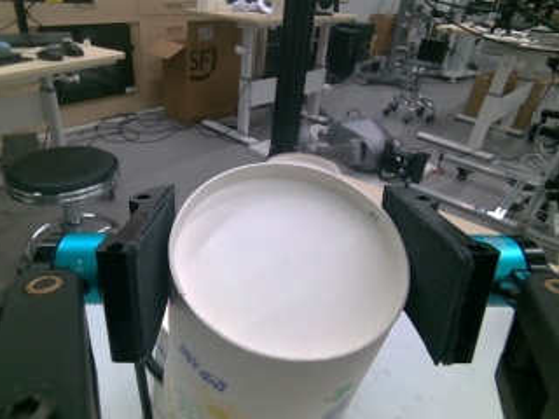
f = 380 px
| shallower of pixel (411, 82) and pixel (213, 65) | pixel (213, 65) |
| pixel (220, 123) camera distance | 2.7 m |
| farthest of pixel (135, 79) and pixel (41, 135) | pixel (135, 79) |
